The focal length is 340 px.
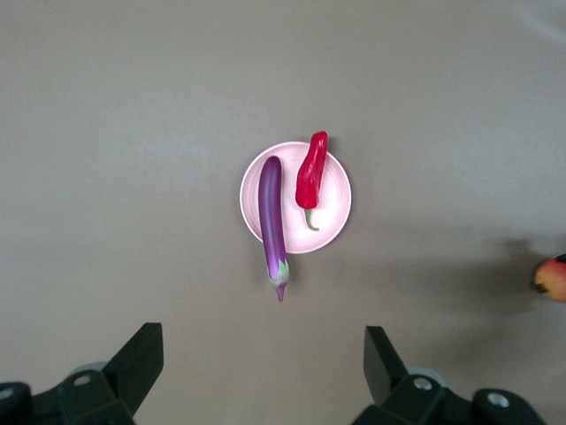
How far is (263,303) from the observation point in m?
0.663

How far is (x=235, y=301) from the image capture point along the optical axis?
0.666 meters

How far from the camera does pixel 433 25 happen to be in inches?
23.33

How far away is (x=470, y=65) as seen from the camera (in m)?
0.595

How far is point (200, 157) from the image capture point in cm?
64.1

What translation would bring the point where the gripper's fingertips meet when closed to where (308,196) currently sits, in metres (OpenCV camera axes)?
(0.049, -0.097, 0.426)

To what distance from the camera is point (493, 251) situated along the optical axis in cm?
62.5

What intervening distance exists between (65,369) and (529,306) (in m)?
0.922

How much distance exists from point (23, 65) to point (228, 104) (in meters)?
0.399

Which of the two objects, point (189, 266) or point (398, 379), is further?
point (189, 266)

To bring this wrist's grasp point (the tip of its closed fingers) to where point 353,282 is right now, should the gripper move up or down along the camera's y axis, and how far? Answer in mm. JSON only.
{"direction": "down", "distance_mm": 62}

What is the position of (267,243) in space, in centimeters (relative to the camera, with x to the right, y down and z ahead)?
(-3.2, 4.6, 59.5)

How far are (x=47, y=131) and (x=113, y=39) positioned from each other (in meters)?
0.217

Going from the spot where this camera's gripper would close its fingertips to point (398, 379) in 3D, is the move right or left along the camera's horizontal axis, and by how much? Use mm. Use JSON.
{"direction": "right", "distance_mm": 48}

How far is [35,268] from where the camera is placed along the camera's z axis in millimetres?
684

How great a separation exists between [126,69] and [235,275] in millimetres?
436

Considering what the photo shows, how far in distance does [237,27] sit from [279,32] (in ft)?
0.254

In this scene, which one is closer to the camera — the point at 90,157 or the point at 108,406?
the point at 108,406

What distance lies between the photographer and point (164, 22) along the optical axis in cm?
62.0

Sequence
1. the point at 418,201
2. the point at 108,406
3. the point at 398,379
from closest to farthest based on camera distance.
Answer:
the point at 108,406, the point at 398,379, the point at 418,201

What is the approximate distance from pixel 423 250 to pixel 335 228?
0.559 feet

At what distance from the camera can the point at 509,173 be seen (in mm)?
610

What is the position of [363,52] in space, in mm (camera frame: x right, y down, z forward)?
(138, -290, 604)

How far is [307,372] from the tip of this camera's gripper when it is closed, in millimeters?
565

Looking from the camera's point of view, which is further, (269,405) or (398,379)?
(269,405)

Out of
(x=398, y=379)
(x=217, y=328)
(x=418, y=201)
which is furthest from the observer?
(x=217, y=328)

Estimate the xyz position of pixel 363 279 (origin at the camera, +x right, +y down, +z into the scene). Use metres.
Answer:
(0.147, 0.119, 0.647)
